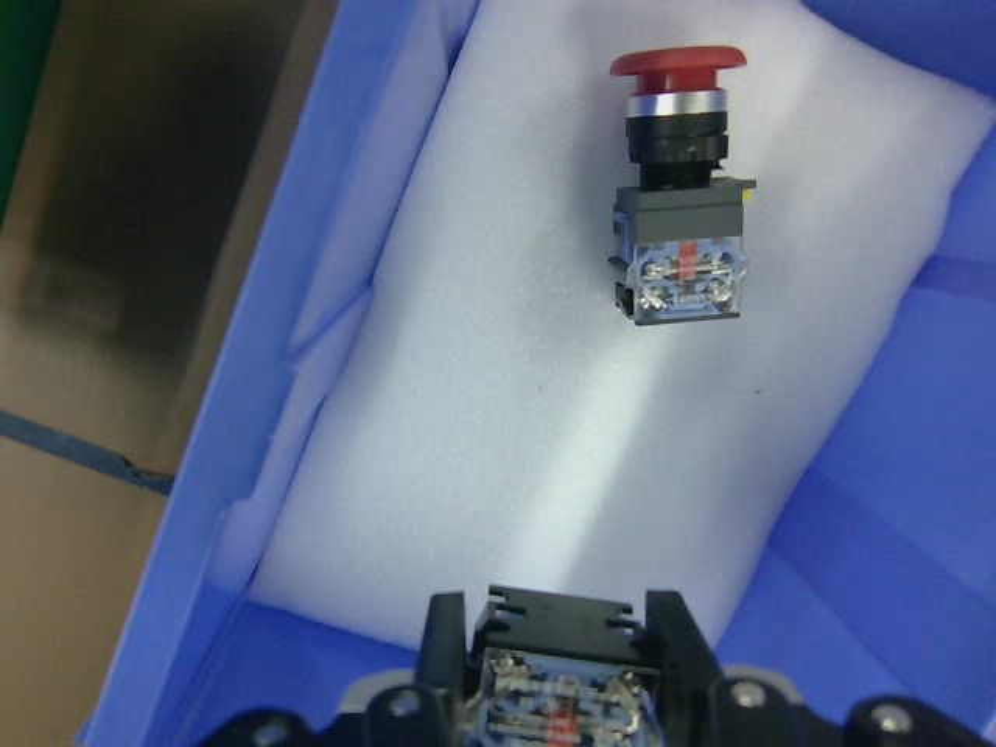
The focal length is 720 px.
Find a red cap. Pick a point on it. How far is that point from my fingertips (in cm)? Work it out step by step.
Where the fingertips would meet: pixel (556, 639), depth ~ 16.0 cm
Red cap: pixel (679, 69), depth ~ 20.8 cm
Forward = object depth - fingertip depth = 20.8 - 16.0 = 4.8 cm
Right of the fingertips ~ 3.9 cm
Down from the fingertips ~ -14.7 cm
Total distance = sqrt(forward**2 + right**2 + down**2) = sqrt(4.8**2 + 3.9**2 + (-14.7)**2) = 15.9 cm
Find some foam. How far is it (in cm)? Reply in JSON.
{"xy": [509, 436], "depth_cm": 26.8}
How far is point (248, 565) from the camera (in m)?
0.239
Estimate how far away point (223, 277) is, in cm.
26.0
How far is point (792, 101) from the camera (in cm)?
24.5
